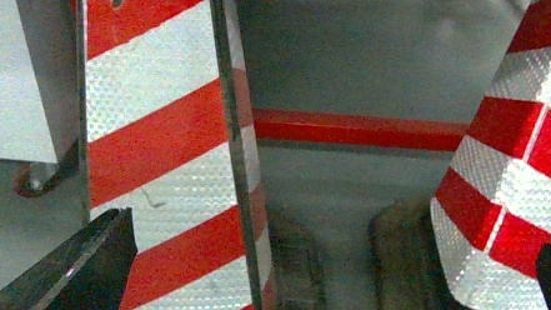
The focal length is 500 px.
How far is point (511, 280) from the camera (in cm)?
59.4
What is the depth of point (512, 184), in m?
0.551
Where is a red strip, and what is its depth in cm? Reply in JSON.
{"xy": [155, 145], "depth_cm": 43.3}
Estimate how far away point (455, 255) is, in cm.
63.9
